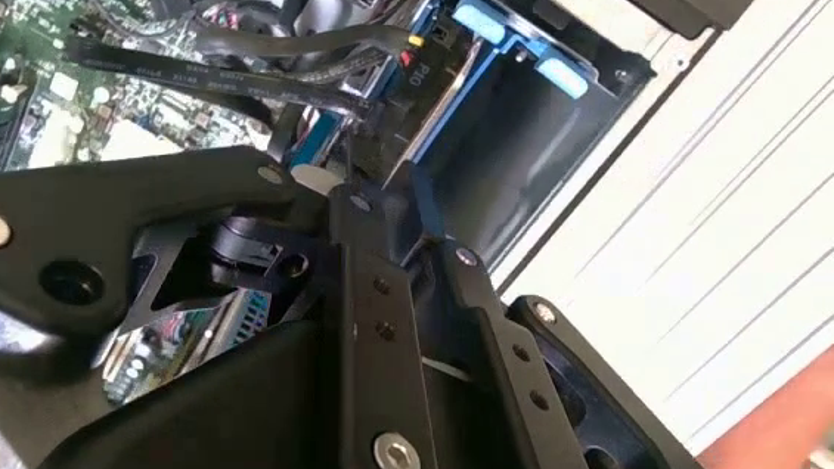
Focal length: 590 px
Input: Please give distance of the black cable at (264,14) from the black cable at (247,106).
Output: It's about 53 mm.
